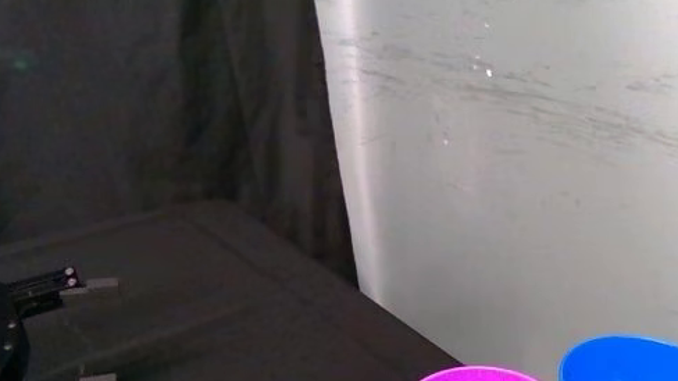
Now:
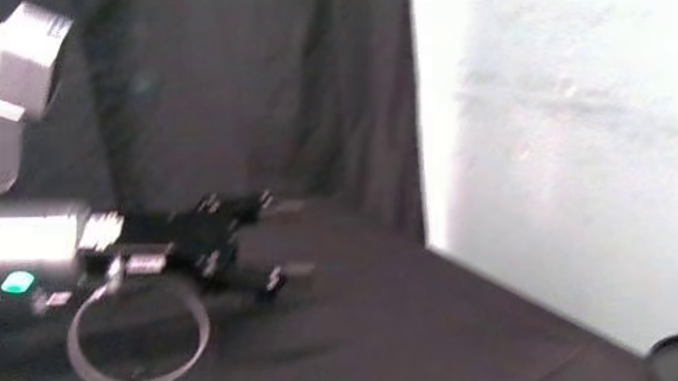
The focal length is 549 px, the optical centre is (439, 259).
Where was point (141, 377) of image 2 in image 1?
out of view
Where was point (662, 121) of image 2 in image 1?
[586, 111]
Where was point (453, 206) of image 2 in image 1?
[378, 193]
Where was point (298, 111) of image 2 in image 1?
[183, 103]
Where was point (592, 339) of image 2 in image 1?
out of view
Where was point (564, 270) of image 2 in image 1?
[494, 267]
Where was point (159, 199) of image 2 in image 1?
[22, 216]
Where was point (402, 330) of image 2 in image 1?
out of view
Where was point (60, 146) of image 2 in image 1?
out of view
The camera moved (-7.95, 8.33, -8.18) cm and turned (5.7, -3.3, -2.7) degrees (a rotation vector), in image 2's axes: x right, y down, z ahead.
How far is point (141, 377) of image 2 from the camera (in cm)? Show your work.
Match in image 1: out of view, so can't triangulate
Depth ≈ 42.4 cm
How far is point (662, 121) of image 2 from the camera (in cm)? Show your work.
Match in image 1: (586, 111)
Lens distortion: small
With the camera's turn undone = (586, 111) rotated by (-5.7, 3.3, 2.7) degrees = (623, 174)
Parallax in y = 174 - 121 = 53 px
Pixels from centre = 174 - 259 = -85 px
Depth = (focal length · move down - pixels from centre · move ahead) / parallax = (549 · 8.33 - (-85) · (-8.18)) / 53 = (4573.17 - 695.3) / 53 = 3877.87 / 53 = 73.2 cm
